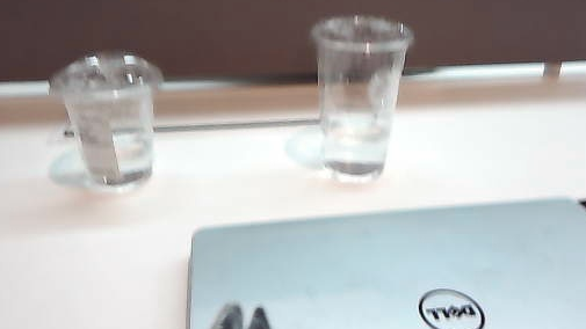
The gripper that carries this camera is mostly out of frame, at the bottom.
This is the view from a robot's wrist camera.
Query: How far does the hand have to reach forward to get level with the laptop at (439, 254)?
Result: 8.9 inches
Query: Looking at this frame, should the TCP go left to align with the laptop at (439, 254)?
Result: no
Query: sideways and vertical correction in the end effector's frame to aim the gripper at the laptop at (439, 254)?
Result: 4.4 inches right and 7.8 inches down
